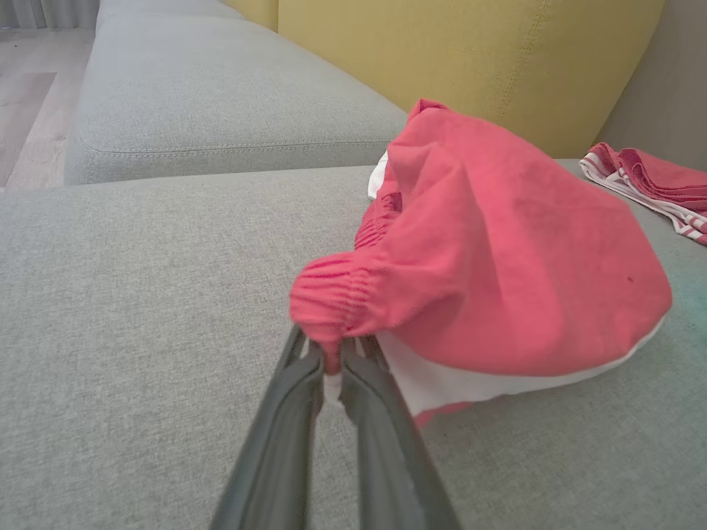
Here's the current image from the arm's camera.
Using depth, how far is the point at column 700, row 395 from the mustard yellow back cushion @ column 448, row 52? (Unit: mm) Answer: 618 mm
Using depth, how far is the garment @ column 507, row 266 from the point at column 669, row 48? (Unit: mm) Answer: 767 mm
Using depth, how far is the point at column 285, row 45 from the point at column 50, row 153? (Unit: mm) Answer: 784 mm
